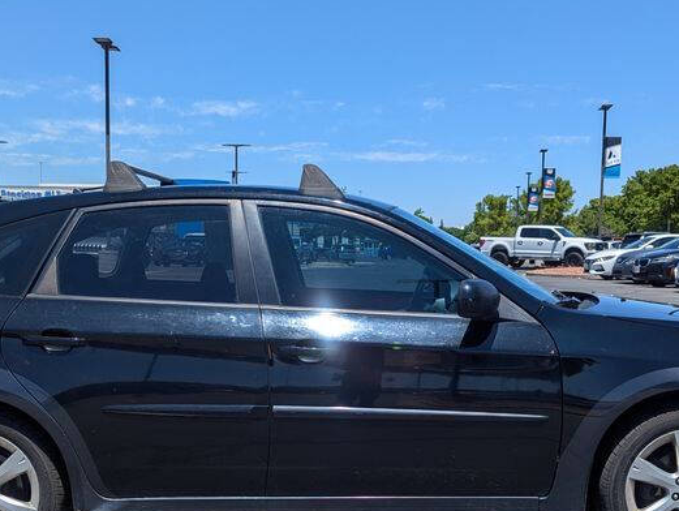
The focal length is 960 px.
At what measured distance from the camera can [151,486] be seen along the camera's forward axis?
397 cm

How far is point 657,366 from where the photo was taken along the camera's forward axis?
3.94 m

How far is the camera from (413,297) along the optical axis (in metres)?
4.12

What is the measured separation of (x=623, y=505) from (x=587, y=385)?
547 millimetres

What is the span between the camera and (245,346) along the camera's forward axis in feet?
12.9

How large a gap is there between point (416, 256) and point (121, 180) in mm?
1405

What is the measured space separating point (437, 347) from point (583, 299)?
0.94 metres

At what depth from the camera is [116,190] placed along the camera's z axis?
14.1 ft

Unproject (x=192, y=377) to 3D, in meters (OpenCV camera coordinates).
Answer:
(-0.60, 0.50, 3.93)

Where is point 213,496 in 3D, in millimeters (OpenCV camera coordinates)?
(-530, 1007, 3974)

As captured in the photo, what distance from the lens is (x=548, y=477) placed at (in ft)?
13.0

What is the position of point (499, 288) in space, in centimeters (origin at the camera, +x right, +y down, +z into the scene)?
(68, 14, 409)

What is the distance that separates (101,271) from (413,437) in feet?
4.94

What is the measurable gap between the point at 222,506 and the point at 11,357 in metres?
1.06

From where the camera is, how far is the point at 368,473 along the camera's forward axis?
155 inches

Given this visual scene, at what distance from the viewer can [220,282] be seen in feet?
13.4

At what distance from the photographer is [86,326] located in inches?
157

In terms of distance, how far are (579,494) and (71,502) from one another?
2.15m
